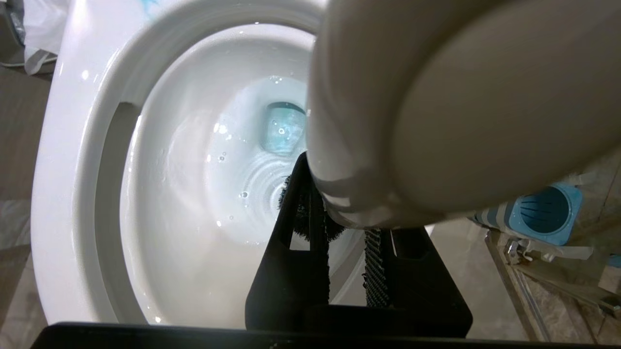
Can you tell how far pixel column 66, row 92 is from the camera in mm?
Somewhere near 280 millimetres.
How far would I have to move to get from pixel column 266, row 65 to pixel column 230, row 226 in a straight line in mm?
They're about 218 millimetres apart.
Find the distance between pixel column 194, row 77 and the camera. Measure in mm.
The depth is 368 millimetres.
Given pixel column 230, row 226 and pixel column 65, row 261, return the one farther from the camera.
That would be pixel column 230, row 226.
how far pixel column 157, row 108 from pixel column 194, row 77
Measure in mm.
They're about 55 millimetres apart.
